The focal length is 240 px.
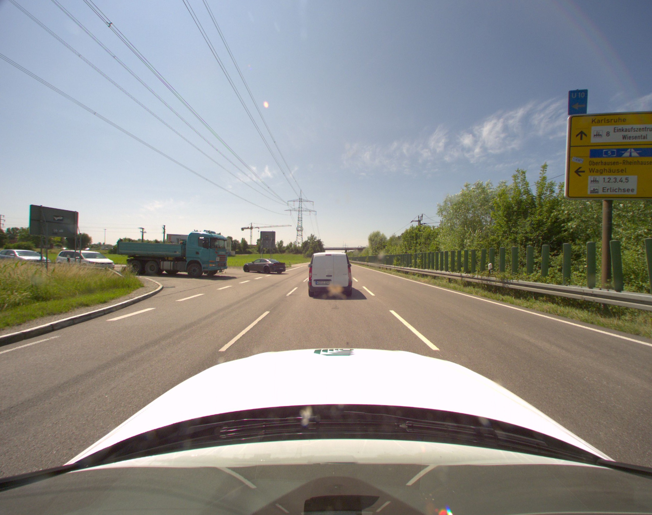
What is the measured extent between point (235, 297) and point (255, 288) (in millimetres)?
2720

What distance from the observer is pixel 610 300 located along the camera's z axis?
225 inches

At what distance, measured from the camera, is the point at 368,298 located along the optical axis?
360 inches

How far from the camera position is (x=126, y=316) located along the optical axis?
664cm

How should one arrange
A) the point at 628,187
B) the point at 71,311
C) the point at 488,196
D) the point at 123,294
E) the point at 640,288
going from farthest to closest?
the point at 488,196
the point at 123,294
the point at 628,187
the point at 71,311
the point at 640,288

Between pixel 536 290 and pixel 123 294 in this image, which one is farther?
pixel 123 294

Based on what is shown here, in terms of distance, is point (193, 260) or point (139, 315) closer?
point (139, 315)

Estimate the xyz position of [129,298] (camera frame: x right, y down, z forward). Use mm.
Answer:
(-7419, 1527, 8998)

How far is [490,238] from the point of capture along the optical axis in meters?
14.0

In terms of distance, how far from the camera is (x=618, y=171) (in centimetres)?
717

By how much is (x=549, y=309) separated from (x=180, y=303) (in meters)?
11.4

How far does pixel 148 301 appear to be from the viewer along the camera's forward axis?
890cm

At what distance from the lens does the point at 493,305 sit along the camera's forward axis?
7593 millimetres

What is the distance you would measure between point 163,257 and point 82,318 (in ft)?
46.7

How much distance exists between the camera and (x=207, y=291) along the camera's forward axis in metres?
11.5

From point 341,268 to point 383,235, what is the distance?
4495cm

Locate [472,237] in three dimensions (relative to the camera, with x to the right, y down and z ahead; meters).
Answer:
(9.19, -1.17, 15.84)

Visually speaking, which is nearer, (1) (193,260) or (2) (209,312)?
(2) (209,312)

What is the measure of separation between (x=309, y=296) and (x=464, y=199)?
1372 centimetres

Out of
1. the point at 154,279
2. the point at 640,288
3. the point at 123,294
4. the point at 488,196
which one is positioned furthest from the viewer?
the point at 488,196

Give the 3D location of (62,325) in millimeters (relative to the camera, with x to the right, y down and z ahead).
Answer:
(-6060, 1539, 5506)

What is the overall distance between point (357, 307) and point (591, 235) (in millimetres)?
9333

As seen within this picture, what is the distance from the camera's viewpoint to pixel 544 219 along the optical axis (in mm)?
11114
